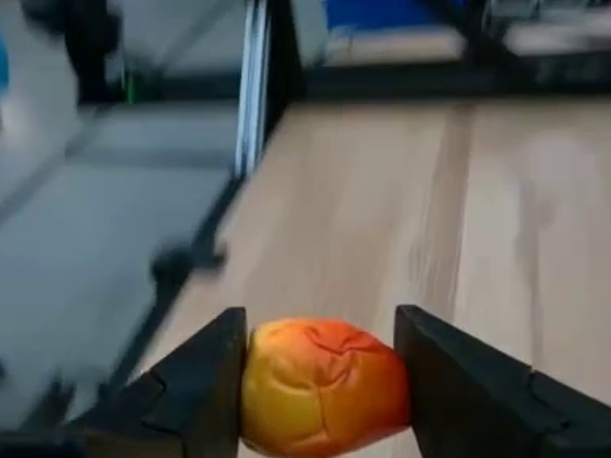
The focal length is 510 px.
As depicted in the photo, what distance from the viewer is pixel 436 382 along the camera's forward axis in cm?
8.4

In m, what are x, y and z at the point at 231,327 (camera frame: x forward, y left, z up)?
(0.091, 0.014, -0.018)

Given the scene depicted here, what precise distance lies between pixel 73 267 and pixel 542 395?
1.803 m

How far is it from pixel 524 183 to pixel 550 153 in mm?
44

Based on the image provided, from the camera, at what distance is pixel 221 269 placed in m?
0.372

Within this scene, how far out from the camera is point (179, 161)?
6.838 ft

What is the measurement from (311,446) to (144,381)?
3.4cm

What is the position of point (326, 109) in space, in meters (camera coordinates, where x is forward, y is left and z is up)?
(0.526, -0.020, 0.122)

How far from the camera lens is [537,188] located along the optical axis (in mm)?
385

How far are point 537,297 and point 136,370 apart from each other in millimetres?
249

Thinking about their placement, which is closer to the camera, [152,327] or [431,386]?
[431,386]

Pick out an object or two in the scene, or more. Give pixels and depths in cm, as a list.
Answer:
- red-yellow fruit (324, 387): 9.0 cm

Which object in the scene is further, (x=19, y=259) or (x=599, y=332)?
(x=19, y=259)

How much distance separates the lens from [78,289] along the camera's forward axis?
5.194 feet

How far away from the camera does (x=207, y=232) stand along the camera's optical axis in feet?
1.326

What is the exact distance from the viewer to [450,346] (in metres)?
0.084

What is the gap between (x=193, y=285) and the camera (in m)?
0.364

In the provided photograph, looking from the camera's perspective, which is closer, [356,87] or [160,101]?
[356,87]
